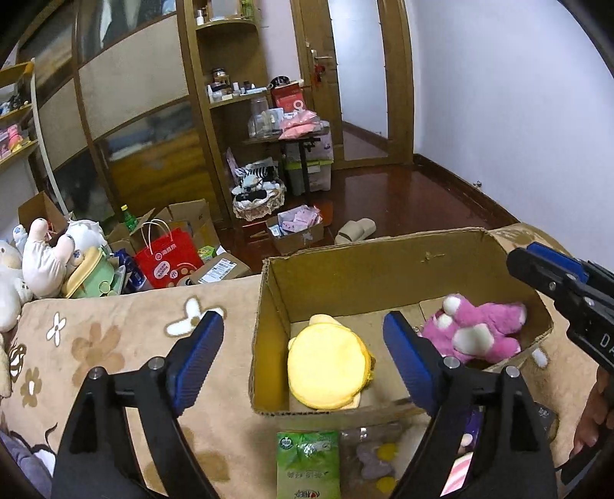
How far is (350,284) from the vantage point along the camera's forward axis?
9.60 inches

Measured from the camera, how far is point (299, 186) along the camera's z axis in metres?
1.428

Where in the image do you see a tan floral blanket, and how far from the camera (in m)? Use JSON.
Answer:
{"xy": [114, 346], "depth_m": 0.265}

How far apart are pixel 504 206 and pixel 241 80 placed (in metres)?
1.675

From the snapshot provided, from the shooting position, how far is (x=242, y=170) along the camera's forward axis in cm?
121.6

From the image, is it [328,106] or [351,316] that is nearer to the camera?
[351,316]

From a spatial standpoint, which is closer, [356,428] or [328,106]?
[356,428]

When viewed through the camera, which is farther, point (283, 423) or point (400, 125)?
point (400, 125)

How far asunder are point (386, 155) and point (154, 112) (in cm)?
172.7

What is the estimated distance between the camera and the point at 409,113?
5.171ft

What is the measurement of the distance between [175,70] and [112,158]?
625 mm

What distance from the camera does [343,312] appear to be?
27.3 cm

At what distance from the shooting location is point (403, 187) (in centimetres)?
153.5

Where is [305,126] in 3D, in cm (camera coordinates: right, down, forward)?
(0.4, -51.1, 88.0)

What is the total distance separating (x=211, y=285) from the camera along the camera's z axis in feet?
1.134

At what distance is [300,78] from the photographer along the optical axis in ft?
4.345

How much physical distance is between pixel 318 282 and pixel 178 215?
3.454 feet

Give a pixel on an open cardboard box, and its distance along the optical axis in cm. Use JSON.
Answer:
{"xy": [383, 276], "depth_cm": 24.0}

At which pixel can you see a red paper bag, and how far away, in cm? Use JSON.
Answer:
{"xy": [168, 261], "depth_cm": 77.2}

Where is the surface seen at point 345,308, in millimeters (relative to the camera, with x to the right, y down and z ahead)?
(48, 68, 270)

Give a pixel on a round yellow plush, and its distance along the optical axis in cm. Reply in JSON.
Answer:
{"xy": [326, 369], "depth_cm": 18.6}

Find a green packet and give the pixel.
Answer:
[309,465]
